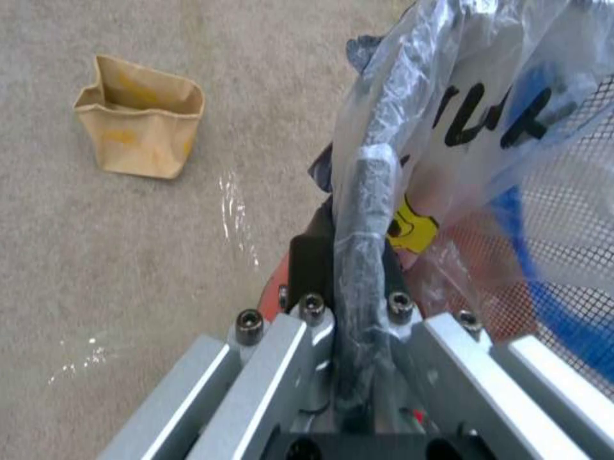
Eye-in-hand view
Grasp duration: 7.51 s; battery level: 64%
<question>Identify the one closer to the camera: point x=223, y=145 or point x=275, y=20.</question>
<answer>Point x=223, y=145.</answer>
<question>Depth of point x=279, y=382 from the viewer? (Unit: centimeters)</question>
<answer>7.4 centimetres.</answer>
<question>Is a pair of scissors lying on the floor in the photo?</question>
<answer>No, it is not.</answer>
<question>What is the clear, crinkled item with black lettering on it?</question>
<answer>A plastic bag or wrapping</answer>
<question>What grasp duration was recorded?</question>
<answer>The recorded grasp duration was 7.51 s.</answer>
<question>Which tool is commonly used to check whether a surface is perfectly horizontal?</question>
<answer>A spirit level</answer>
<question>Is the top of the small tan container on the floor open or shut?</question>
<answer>Open</answer>
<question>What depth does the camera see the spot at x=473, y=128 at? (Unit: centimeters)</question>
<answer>14.7 centimetres.</answer>
